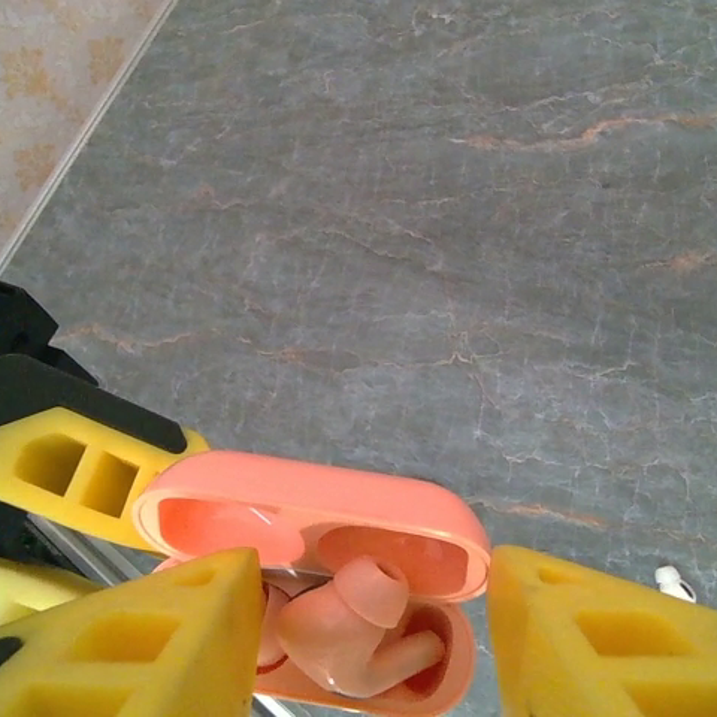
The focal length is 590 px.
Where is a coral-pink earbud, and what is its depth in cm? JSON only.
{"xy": [333, 628], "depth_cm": 9.5}
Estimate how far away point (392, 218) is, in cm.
43.5
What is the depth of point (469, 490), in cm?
36.2
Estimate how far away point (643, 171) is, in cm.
38.0
